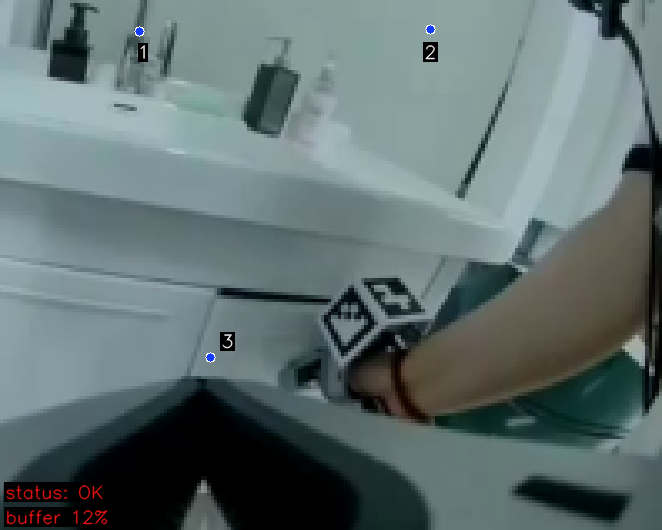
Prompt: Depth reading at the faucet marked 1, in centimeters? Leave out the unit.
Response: 47.0

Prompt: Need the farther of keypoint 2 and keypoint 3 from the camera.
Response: keypoint 2

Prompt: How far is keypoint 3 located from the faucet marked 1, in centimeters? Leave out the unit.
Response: 55.8

